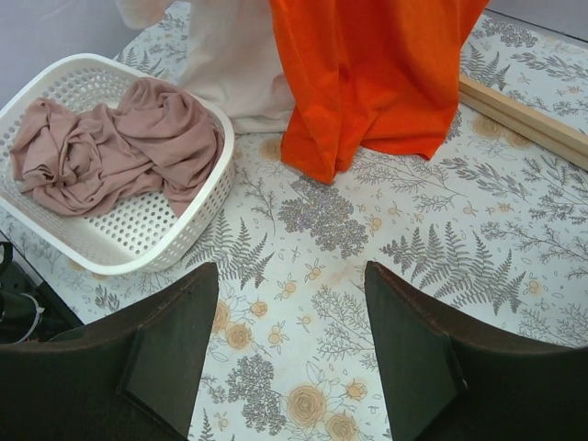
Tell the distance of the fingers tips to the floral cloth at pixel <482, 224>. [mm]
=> 353
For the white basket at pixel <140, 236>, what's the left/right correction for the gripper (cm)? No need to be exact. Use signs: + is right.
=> -21
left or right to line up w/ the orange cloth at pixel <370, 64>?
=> right
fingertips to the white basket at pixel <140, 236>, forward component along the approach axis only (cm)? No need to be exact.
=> 22
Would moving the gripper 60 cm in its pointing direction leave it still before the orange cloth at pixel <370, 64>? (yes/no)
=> no
